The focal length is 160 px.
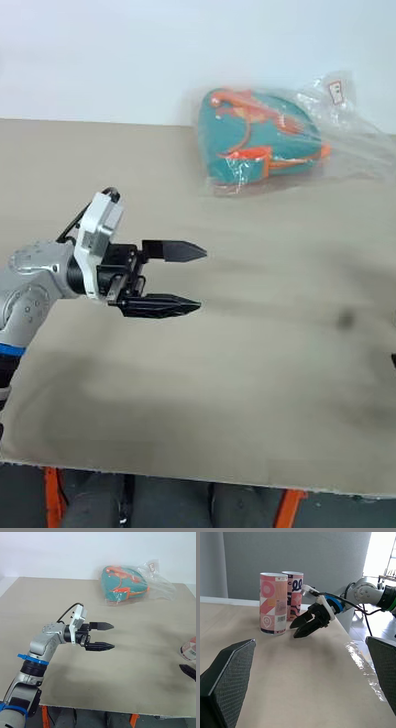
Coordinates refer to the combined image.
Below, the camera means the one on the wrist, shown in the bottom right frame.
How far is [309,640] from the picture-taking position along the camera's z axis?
40.7 cm

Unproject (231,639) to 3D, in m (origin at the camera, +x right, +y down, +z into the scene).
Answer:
(-0.153, 0.022, 0.374)

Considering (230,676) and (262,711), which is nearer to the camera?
(230,676)

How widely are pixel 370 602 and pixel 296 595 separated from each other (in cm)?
21.5

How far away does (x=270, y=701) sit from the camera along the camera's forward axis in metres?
0.228

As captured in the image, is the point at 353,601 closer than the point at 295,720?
No

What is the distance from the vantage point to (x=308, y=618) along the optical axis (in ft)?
1.467

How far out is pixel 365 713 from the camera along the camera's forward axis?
22.1cm

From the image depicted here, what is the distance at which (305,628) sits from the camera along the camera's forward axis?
1.314 feet

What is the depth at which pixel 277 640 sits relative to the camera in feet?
1.299

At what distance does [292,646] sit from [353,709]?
191mm

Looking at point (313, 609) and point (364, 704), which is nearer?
point (364, 704)

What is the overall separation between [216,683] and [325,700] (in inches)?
8.25

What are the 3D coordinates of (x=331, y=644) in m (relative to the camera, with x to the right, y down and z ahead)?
(0.083, 0.037, 0.397)

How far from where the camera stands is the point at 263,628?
41.3 cm

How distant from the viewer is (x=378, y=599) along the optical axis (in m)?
0.385

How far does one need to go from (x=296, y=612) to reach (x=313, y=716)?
354 mm
